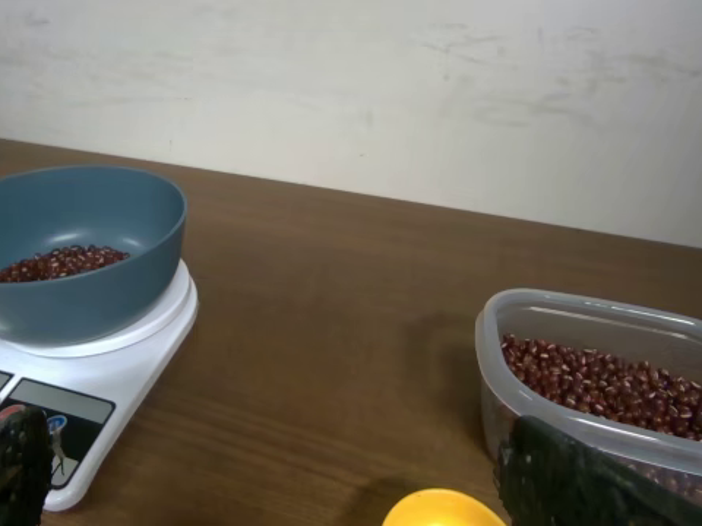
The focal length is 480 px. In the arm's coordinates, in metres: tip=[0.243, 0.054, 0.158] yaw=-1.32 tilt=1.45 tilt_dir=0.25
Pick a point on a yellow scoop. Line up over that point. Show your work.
Yellow scoop: pixel (430, 506)
Where the gripper would land: below the image
Offset right in the image ≈ 0.076 m
Offset up in the image ≈ 0.070 m
Image right, in the arm's axes = (cos(yaw), sin(yaw)) = (cos(-1.32), sin(-1.32)) = (0.248, -0.969)
Image up, in the arm's axes = (-sin(yaw), cos(yaw)) = (0.969, 0.248)
Move = offset right * image right + offset up * image up = 0.076 * (0.248, -0.969) + 0.070 * (0.969, 0.248) = (0.087, -0.056) m
Target = tip + move = (0.243, 0.054) + (0.087, -0.056) = (0.330, -0.002) m
Length of the move = sqrt(0.087^2 + (-0.056)^2) = 0.103 m
Already lined up (within 0.02 m)? 0.103 >= 0.02, so no
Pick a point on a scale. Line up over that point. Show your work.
Scale: pixel (87, 380)
Where the gripper would land: below the image
Offset right in the image ≈ -0.118 m
Offset up in the image ≈ 0.151 m
Image right, in the arm's axes = (cos(yaw), sin(yaw)) = (cos(-1.32), sin(-1.32)) = (0.248, -0.969)
Image up, in the arm's axes = (-sin(yaw), cos(yaw)) = (0.969, 0.248)
Move = offset right * image right + offset up * image up = -0.118 * (0.248, -0.969) + 0.151 * (0.969, 0.248) = (0.117, 0.152) m
Target = tip + move = (0.243, 0.054) + (0.117, 0.152) = (0.360, 0.206) m
Length of the move = sqrt(0.117^2 + 0.152^2) = 0.192 m
Already lined up (within 0.02 m)? 0.192 >= 0.02, so no
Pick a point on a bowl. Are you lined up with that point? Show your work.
Bowl: pixel (50, 209)
Where the gripper would land: below the image
Offset right in the image ≈ -0.186 m
Offset up in the image ≈ 0.283 m
Image right, in the arm's axes = (cos(yaw), sin(yaw)) = (cos(-1.32), sin(-1.32)) = (0.248, -0.969)
Image up, in the arm's axes = (-sin(yaw), cos(yaw)) = (0.969, 0.248)
Move = offset right * image right + offset up * image up = -0.186 * (0.248, -0.969) + 0.283 * (0.969, 0.248) = (0.228, 0.250) m
Target = tip + move = (0.243, 0.054) + (0.228, 0.250) = (0.471, 0.304) m
Length of the move = sqrt(0.228^2 + 0.250^2) = 0.338 m
Lined up (within 0.02 m)? 0.338 >= 0.02, so no
